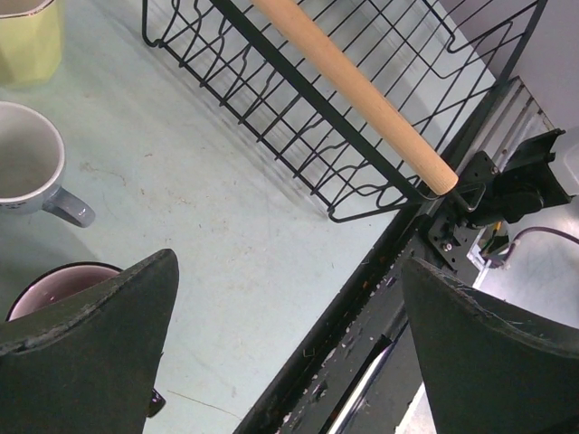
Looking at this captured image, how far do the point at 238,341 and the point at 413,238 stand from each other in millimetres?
261

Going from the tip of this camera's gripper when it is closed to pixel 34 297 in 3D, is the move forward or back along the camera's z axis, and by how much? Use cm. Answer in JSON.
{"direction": "forward", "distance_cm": 9.6}

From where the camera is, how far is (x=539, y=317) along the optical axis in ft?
0.284

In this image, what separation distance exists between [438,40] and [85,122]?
521 mm

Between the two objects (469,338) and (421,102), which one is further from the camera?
(421,102)

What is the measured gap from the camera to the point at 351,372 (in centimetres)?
42.1

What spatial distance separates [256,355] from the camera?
1.251 ft

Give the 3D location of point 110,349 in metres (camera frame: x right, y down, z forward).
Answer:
(-0.044, 0.033, 0.096)

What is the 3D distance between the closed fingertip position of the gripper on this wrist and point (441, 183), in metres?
0.153

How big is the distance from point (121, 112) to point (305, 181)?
0.201 meters

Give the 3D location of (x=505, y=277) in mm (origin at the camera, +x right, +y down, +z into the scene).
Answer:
(316, 88, 565)

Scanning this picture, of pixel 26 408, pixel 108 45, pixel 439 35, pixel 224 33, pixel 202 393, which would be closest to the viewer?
pixel 26 408

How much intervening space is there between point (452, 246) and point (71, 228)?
0.446 metres

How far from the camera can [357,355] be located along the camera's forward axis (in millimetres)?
428

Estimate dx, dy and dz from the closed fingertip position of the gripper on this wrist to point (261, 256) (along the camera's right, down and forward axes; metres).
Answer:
(-0.029, 0.023, 0.256)

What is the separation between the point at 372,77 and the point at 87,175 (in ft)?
1.225

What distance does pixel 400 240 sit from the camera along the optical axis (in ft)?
1.634

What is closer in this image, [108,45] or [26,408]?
[26,408]

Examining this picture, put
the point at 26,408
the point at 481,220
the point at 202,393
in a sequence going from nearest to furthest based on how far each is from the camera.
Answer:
the point at 26,408
the point at 202,393
the point at 481,220

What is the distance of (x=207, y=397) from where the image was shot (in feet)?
1.159

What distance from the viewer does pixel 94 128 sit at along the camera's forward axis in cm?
35.8

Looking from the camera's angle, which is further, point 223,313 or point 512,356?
point 223,313

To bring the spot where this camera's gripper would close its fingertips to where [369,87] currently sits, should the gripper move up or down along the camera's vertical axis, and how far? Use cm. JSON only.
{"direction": "up", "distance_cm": 10.1}

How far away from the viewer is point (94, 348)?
8.8cm

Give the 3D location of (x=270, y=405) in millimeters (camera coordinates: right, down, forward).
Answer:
(-19, 187, 383)

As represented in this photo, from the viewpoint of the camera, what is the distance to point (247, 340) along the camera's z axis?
38.1 cm

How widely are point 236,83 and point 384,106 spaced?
0.232 meters
